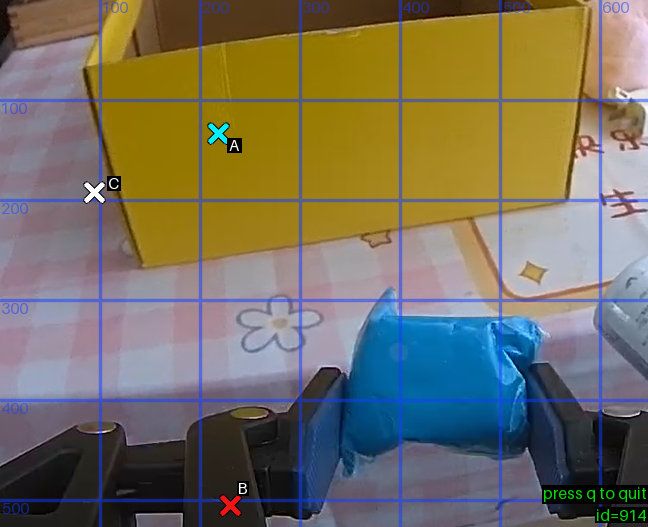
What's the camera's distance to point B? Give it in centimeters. 8.0 centimetres
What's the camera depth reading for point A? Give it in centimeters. 31.8 centimetres
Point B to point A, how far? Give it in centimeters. 25.6 centimetres
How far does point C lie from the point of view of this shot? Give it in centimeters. 42.3 centimetres
